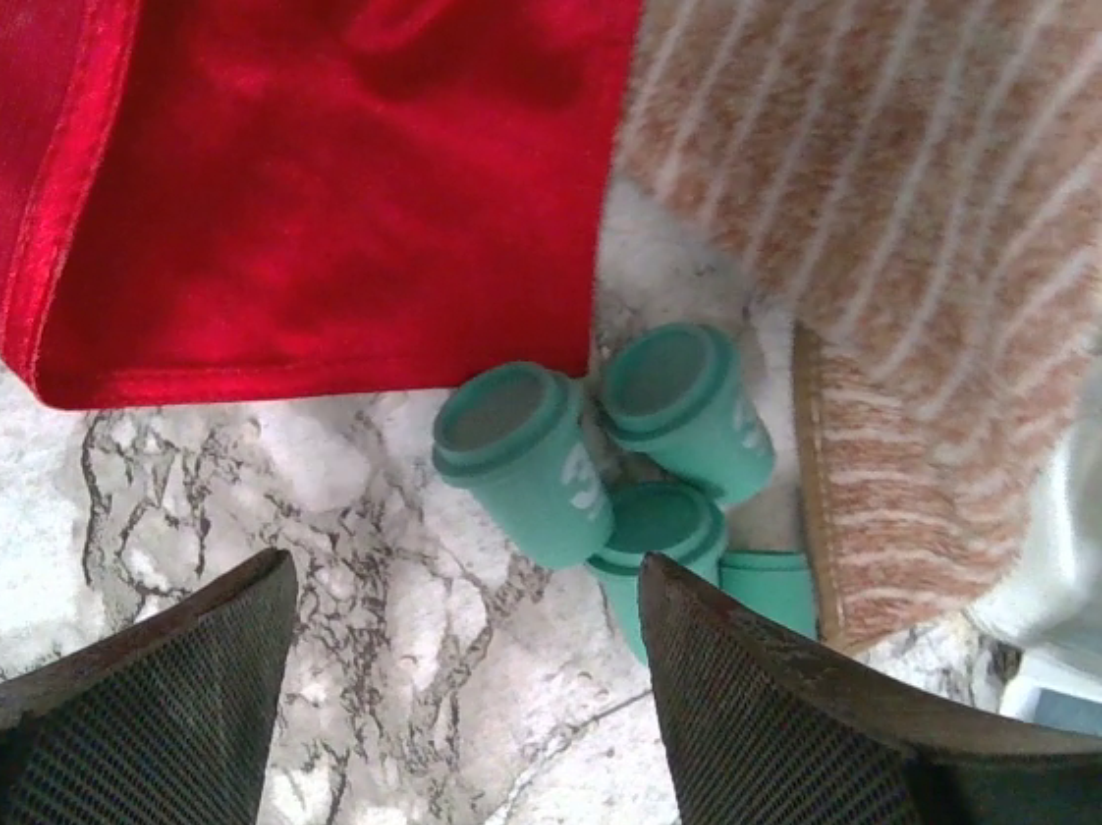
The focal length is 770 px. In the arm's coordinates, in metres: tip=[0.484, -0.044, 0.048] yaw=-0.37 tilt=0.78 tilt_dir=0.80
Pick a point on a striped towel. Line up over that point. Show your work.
Striped towel: at (894, 156)
Where the gripper would land: (385, 521)
Error right in the image: about 0.102 m
Error up in the image: about 0.083 m
Image right, in the arm's axes = (cos(yaw), sin(yaw)) = (cos(-0.37), sin(-0.37)) = (0.932, -0.362)
Image up, in the arm's axes = (-sin(yaw), cos(yaw)) = (0.362, 0.932)
Move = error right * image right + error up * image up = 0.102 * (0.932, -0.362) + 0.083 * (0.362, 0.932) = (0.125, 0.040) m
Target = tip + move = (0.484, -0.044) + (0.125, 0.040) = (0.609, -0.004) m
Length of the move = sqrt(0.125^2 + 0.040^2) = 0.131 m
Lined up already (within 0.02 m)? 0.131 >= 0.02, so no
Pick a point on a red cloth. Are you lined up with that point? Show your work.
Red cloth: at (191, 201)
Where the gripper would land: (385, 521)
Error right in the image: about -0.041 m
Error up in the image: about 0.072 m
Image right, in the arm's axes = (cos(yaw), sin(yaw)) = (cos(-0.37), sin(-0.37)) = (0.932, -0.362)
Image up, in the arm's axes = (-sin(yaw), cos(yaw)) = (0.362, 0.932)
Move = error right * image right + error up * image up = -0.041 * (0.932, -0.362) + 0.072 * (0.362, 0.932) = (-0.012, 0.082) m
Target = tip + move = (0.484, -0.044) + (-0.012, 0.082) = (0.472, 0.038) m
Length of the move = sqrt((-0.012)^2 + 0.082^2) = 0.083 m
Lined up (within 0.02 m)? 0.083 >= 0.02, so no
